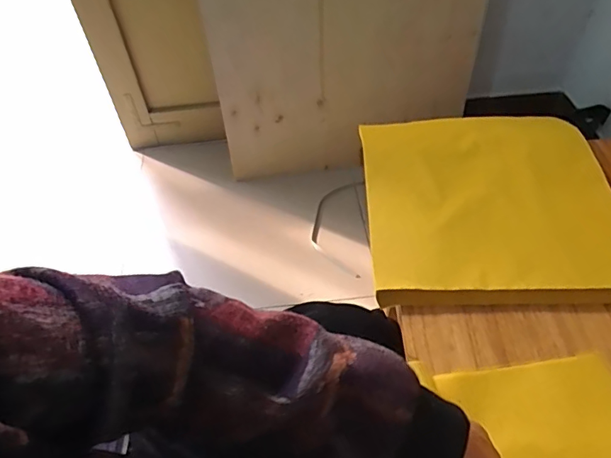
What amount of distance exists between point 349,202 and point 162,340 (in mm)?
972

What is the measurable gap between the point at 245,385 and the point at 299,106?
0.924m

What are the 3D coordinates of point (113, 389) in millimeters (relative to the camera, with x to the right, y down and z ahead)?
(-103, 86, 258)

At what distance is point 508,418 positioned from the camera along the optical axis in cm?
43.5

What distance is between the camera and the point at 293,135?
1212 mm

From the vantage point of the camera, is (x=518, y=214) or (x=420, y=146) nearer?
(x=518, y=214)

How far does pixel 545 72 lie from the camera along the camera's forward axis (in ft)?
4.224

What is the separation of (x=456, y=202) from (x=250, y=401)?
37.6cm

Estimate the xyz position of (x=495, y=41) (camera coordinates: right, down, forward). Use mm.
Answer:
(478, -473, 1218)

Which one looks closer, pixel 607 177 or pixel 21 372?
pixel 21 372

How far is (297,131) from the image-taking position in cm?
120.2

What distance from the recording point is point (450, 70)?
3.744 ft

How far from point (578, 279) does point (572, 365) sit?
0.347 feet

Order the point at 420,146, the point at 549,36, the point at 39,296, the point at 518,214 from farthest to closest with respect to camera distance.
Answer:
the point at 549,36
the point at 420,146
the point at 518,214
the point at 39,296

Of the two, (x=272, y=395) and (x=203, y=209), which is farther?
(x=203, y=209)

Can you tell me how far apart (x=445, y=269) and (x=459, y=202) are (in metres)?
0.097

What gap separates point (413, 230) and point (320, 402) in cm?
30.0

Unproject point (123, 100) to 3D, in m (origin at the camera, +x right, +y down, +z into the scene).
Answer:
(-0.468, -0.330, 1.236)

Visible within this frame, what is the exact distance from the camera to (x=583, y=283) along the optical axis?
522 mm

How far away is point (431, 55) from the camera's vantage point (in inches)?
43.49

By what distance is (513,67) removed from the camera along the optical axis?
1258 mm

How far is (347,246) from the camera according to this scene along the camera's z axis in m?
1.138

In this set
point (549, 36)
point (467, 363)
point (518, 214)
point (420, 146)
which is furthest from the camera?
point (549, 36)
